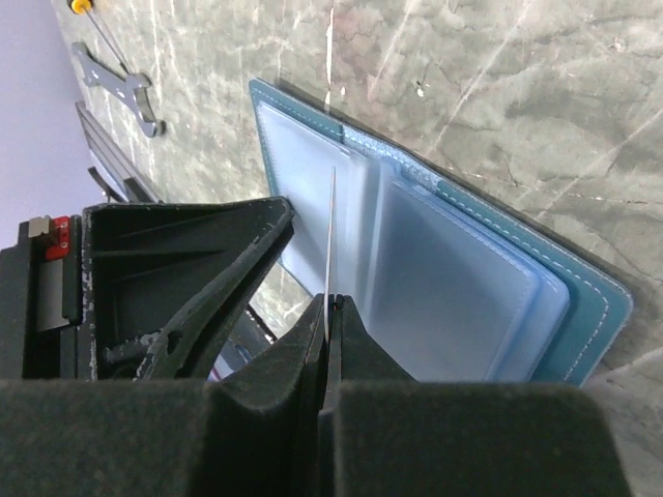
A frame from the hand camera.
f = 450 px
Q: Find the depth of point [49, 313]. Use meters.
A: 0.150m.
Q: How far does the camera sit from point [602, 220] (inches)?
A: Roughly 3.9in from the viewpoint.
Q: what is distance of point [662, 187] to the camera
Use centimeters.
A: Point [662, 187] sits about 8.6cm away.
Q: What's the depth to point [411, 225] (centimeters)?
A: I'd say 14.6cm.
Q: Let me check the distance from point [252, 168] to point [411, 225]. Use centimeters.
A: roughly 12.3cm
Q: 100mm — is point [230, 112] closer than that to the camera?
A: No
